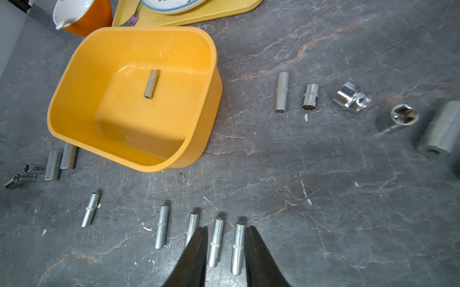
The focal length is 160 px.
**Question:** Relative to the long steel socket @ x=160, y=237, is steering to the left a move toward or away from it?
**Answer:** toward

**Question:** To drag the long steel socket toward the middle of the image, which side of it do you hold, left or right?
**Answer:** right

